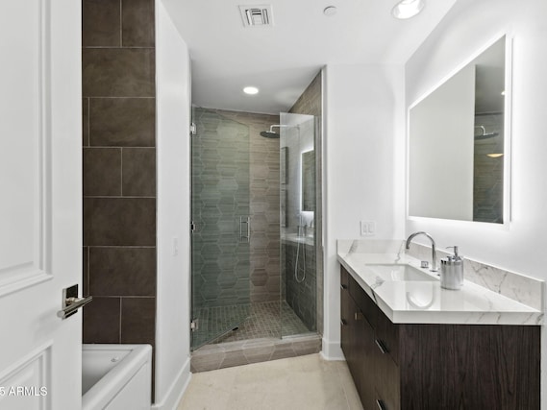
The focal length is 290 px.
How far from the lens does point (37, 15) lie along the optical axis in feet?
2.29

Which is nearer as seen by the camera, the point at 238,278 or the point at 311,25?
the point at 311,25

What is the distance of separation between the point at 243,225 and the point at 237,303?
2.76 ft

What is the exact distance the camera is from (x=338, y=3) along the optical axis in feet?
5.50

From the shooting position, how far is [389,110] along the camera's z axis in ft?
7.82

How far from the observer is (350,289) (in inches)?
79.8

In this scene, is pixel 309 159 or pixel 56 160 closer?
pixel 56 160

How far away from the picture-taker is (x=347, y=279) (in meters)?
2.12

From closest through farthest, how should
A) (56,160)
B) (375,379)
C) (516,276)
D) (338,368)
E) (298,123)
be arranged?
(56,160)
(516,276)
(375,379)
(338,368)
(298,123)

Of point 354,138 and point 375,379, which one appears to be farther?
point 354,138

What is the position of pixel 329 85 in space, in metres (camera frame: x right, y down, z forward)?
(0.46, -0.99, 2.40)

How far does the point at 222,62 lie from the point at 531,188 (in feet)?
7.37

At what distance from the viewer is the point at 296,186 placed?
2.72 meters

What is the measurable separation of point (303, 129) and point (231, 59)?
0.84 meters

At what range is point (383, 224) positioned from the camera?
2.38 metres

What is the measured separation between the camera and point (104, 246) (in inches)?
65.2

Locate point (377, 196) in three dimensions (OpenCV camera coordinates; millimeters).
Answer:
(862, -71, 2385)

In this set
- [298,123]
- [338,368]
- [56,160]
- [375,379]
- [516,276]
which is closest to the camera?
[56,160]

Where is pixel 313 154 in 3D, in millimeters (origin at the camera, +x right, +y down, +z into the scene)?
(367, -459, 2622)

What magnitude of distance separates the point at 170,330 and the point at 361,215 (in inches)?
64.1

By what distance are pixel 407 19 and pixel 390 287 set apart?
1631 mm

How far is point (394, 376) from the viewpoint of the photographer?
117 centimetres

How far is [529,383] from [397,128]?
1862 millimetres
